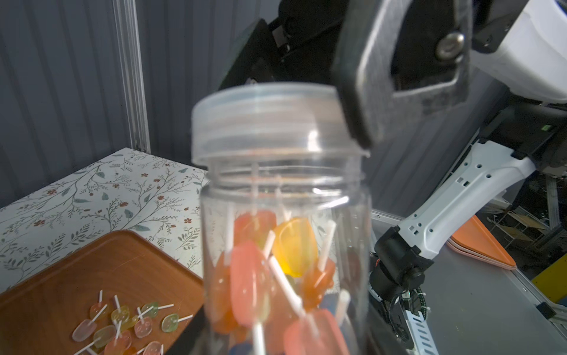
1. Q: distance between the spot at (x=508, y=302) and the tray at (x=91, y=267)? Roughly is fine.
About 0.94 m.
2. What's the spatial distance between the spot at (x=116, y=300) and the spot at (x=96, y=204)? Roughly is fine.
Looks like 0.24 m.
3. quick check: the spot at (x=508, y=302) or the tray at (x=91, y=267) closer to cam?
The tray at (x=91, y=267) is closest.
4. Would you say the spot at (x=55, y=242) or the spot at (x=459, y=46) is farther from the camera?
The spot at (x=55, y=242) is deeper.
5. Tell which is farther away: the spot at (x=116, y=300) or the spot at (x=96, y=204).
The spot at (x=96, y=204) is further.
